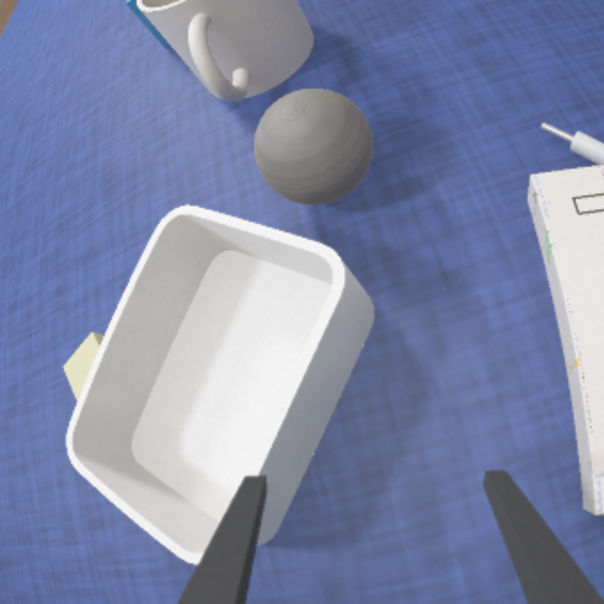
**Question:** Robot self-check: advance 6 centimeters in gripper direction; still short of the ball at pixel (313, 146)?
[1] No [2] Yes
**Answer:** [2]

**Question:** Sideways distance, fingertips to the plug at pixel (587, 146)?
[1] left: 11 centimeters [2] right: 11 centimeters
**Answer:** [2]

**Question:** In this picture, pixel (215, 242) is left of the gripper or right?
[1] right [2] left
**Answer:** [2]

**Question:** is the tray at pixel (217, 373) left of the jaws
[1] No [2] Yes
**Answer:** [2]

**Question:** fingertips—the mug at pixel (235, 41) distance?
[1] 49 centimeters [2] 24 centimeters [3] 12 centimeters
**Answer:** [2]

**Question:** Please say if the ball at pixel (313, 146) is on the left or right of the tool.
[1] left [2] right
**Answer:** [1]

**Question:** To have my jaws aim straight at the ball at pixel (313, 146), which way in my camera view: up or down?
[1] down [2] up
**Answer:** [2]

